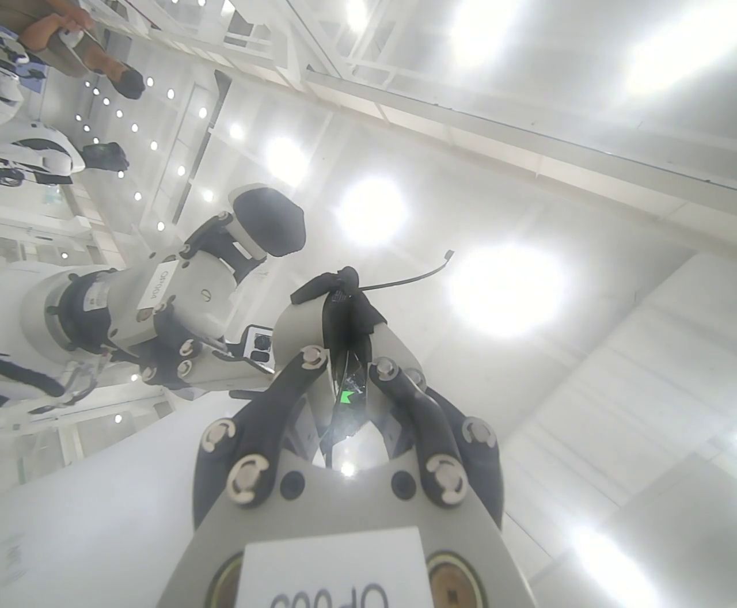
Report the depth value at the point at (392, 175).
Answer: ~3.29m
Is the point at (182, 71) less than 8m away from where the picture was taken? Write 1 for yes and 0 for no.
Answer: 1
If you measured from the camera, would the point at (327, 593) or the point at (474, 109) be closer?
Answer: the point at (327, 593)
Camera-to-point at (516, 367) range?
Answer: ~2.66m
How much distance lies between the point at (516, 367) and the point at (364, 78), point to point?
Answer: ~3.98m
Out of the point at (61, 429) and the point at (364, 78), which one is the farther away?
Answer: the point at (61, 429)
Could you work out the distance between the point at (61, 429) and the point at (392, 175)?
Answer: ~6.14m
